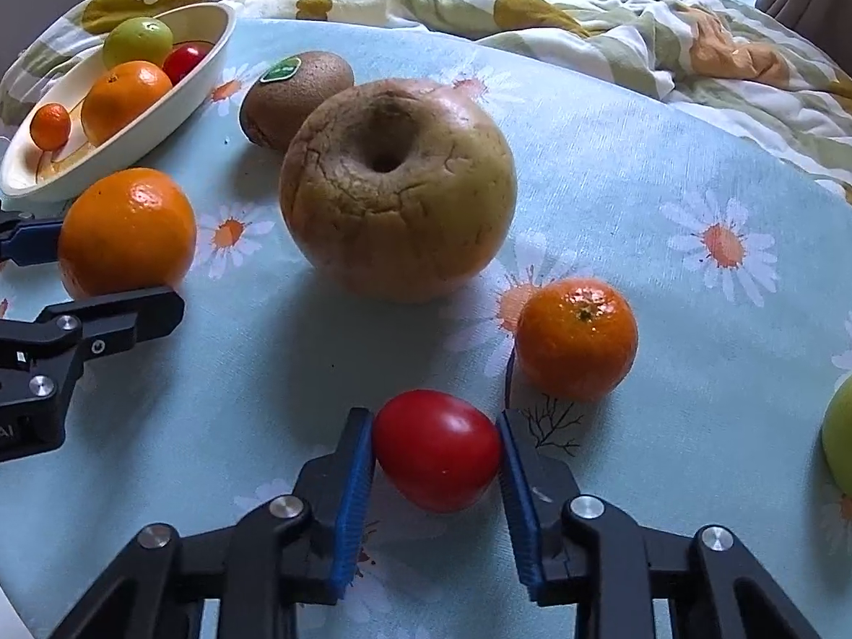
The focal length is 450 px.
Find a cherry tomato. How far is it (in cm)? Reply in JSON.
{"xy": [436, 445], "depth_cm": 10.2}
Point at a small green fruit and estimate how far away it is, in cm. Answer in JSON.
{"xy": [139, 38], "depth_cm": 20.8}
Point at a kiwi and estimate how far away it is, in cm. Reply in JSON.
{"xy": [276, 107], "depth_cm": 17.2}
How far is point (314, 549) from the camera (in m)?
0.069
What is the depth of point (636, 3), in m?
0.600
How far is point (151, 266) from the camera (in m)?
0.127
